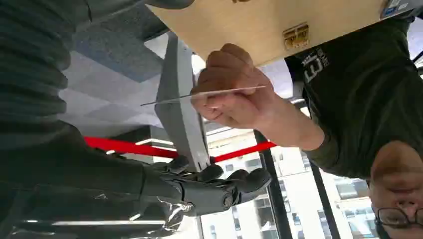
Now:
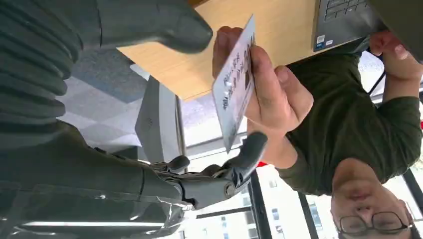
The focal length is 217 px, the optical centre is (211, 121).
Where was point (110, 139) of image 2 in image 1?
[125, 119]
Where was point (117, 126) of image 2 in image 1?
[132, 106]
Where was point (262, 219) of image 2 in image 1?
[276, 193]
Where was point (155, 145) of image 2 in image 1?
[178, 125]
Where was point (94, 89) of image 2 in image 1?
[106, 69]
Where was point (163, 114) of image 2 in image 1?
[183, 92]
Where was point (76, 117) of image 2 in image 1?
[90, 98]
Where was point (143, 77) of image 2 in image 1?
[158, 55]
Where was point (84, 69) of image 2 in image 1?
[96, 48]
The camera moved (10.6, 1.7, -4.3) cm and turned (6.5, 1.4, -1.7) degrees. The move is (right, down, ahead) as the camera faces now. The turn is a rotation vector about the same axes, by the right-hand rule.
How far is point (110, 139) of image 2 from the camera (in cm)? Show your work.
Match in image 1: (125, 119)
Lens distortion: small
With the camera's turn undone = (125, 119) rotated by (-6.5, -1.4, 1.7) degrees = (118, 141)
Parallax in x = 118 - 110 = 8 px, too small to triangulate
Depth by eye ≈ 289.5 cm
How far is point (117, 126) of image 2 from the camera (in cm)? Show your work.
Match in image 1: (132, 106)
Lens distortion: small
With the camera's turn undone = (132, 106) rotated by (-6.5, -1.4, 1.7) degrees = (126, 128)
Parallax in x = 126 - 117 = 9 px, too small to triangulate
Depth by eye ≈ 256.3 cm
